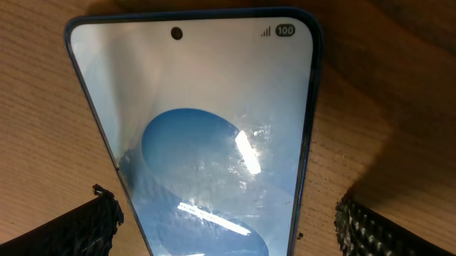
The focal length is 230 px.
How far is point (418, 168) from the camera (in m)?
0.08
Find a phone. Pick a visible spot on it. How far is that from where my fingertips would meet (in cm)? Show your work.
Where the fingertips would meet: pixel (227, 210), depth ≈ 9.5 cm
Phone: pixel (198, 78), depth ≈ 6.7 cm
Forward = object depth - fingertip depth = 6.7 - 9.5 = -2.8 cm
Right of the fingertips ≈ -0.8 cm
Down from the fingertips ≈ -4.8 cm
Straight-line distance = sqrt(forward^2 + right^2 + down^2) = sqrt((-2.8)^2 + (-0.8)^2 + (-4.8)^2) = 5.6 cm
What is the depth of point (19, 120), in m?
0.10
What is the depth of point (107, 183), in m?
0.11
